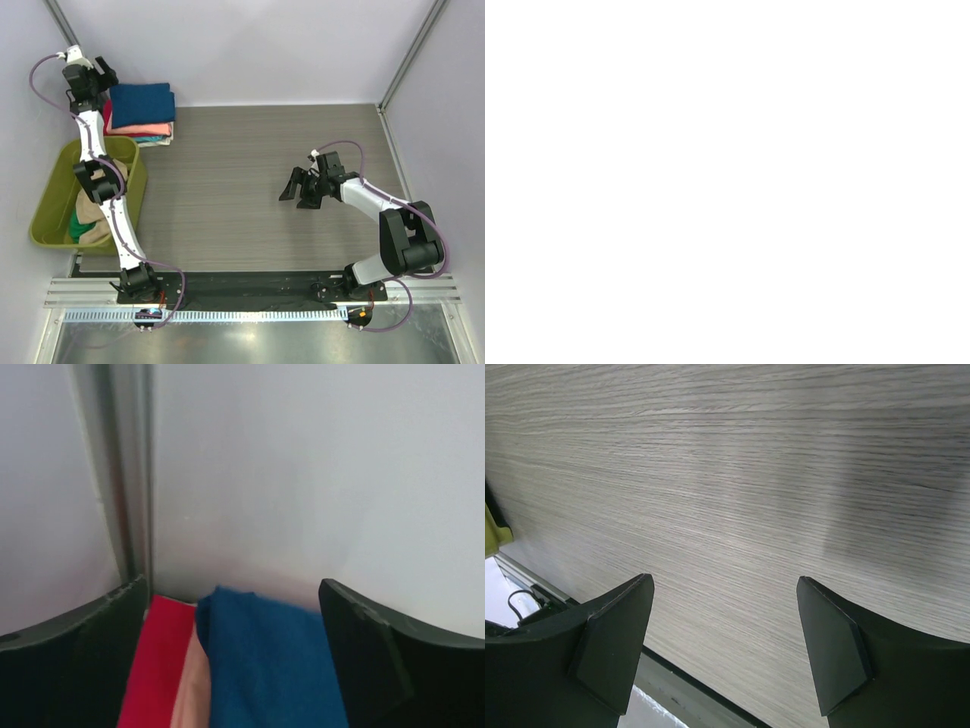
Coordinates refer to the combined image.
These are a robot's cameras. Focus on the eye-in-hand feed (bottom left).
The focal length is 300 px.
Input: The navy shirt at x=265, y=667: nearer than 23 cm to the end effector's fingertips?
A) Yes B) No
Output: A) Yes
